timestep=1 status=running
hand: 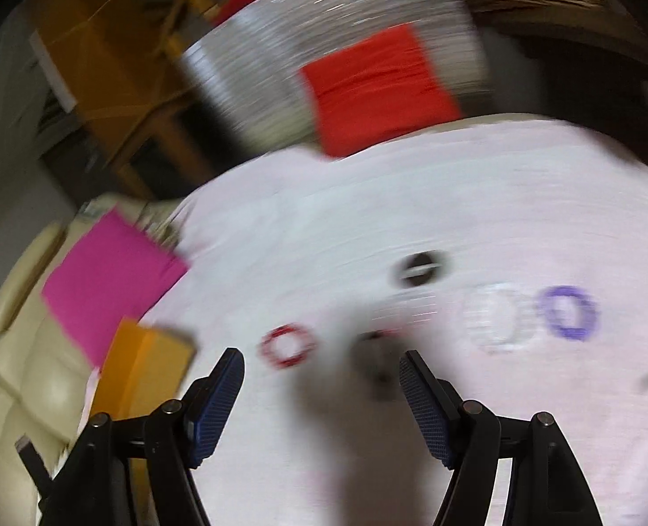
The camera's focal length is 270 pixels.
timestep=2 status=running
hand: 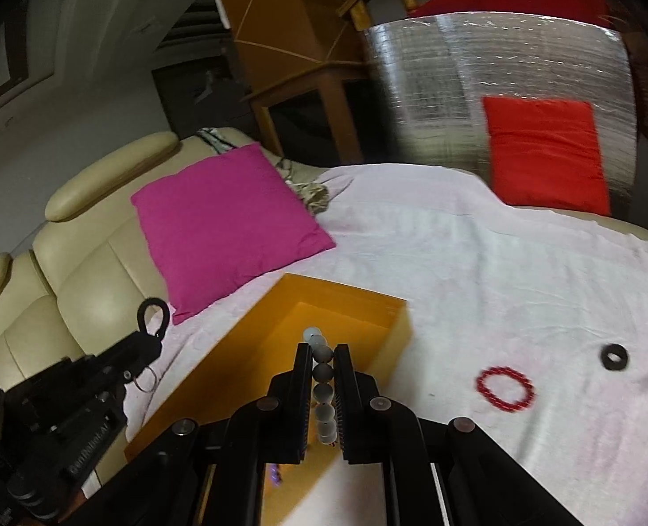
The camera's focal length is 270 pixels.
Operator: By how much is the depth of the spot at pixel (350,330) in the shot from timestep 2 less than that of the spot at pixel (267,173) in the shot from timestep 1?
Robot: 267 millimeters
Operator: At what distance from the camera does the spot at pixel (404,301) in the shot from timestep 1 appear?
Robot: About 249 millimeters
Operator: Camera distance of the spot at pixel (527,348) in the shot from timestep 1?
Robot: About 163 millimeters
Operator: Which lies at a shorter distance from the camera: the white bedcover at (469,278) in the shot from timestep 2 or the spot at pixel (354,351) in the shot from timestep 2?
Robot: The spot at pixel (354,351) in the shot from timestep 2
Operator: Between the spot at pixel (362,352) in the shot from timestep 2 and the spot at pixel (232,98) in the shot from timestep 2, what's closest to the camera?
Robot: The spot at pixel (362,352) in the shot from timestep 2
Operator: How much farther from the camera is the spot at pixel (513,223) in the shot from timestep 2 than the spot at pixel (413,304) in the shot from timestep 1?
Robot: 229 millimeters
